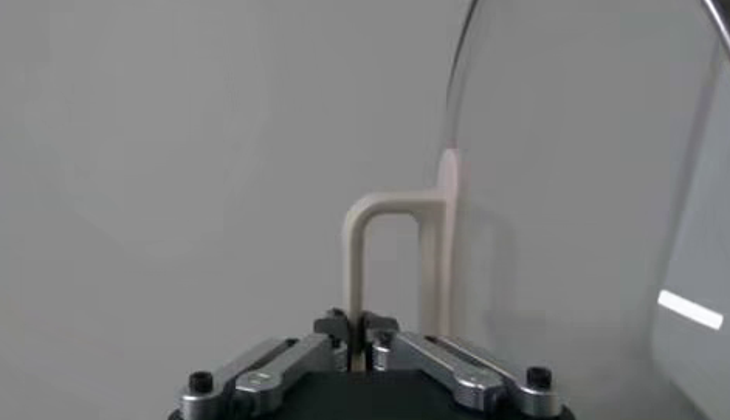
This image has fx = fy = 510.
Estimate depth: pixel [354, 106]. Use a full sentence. The distance between the lens and pixel [354, 106] is 21.1 in.
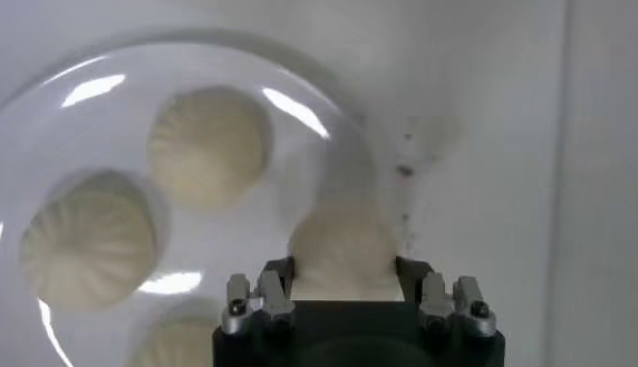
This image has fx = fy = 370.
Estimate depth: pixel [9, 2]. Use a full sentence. The distance between the lens and pixel [9, 2] is 11.1 in.
